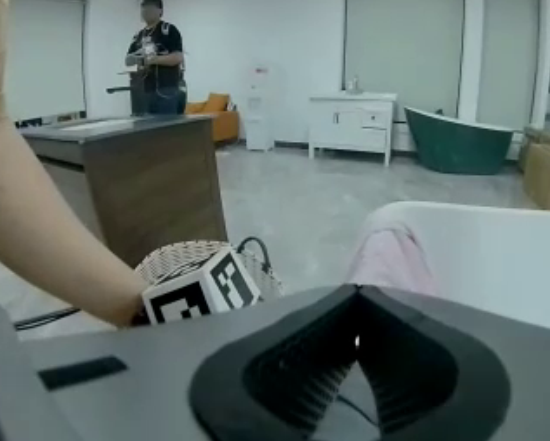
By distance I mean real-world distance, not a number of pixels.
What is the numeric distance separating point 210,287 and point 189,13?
5053 millimetres

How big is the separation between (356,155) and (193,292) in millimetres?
3252

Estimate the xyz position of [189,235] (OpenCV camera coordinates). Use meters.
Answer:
(-0.295, 0.055, 0.957)

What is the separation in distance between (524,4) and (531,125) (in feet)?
5.185

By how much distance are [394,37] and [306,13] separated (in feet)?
4.112

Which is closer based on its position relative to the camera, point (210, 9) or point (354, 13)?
point (354, 13)

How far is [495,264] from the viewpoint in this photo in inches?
19.91

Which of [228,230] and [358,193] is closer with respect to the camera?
[228,230]

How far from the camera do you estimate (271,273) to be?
26.72 inches

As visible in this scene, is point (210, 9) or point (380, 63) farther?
point (210, 9)

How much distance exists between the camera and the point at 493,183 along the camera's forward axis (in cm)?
195.2

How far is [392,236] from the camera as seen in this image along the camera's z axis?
1.483 ft

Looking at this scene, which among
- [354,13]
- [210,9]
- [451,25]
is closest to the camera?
[451,25]

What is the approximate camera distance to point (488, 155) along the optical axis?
202.7cm

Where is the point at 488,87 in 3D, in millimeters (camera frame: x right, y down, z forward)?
(2494, -1534, 2146)

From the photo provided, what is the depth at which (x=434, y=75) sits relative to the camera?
2446mm

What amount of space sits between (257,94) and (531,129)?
3449 mm

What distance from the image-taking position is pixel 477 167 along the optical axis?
2.141m

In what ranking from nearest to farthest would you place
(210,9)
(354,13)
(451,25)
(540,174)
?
1. (540,174)
2. (451,25)
3. (354,13)
4. (210,9)

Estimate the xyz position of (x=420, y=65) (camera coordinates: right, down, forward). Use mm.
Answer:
(1711, -1890, 2473)

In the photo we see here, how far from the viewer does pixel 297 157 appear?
3269 millimetres

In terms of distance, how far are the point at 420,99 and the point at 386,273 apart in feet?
10.556

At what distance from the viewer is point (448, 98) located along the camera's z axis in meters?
2.483
